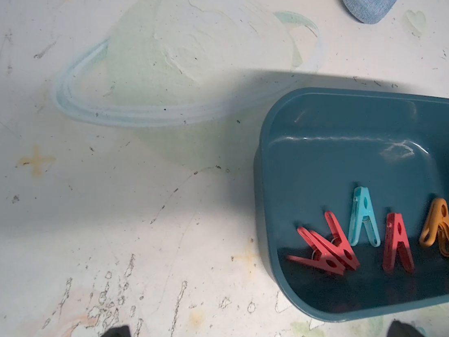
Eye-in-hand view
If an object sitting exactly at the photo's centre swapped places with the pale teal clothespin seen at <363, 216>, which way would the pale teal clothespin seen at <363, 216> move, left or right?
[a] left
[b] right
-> a
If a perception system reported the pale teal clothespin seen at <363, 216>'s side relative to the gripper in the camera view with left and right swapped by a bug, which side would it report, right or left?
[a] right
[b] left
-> b
